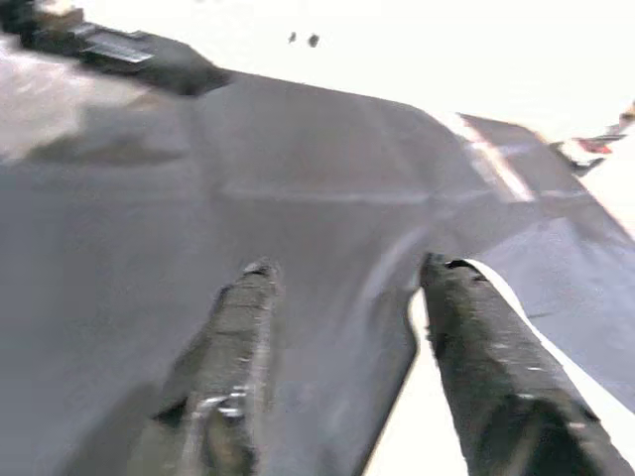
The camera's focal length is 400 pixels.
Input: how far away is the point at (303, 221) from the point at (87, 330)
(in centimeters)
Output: About 13.2 centimeters, straight-line.
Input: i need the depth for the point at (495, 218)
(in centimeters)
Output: About 36.3 centimeters.
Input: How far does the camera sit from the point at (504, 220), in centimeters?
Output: 36.7 centimeters from the camera.
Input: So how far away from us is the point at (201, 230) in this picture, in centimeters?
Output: About 21.3 centimeters.
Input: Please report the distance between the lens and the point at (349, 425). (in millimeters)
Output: About 184 millimeters from the camera.
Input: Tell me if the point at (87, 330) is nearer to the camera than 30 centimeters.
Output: Yes
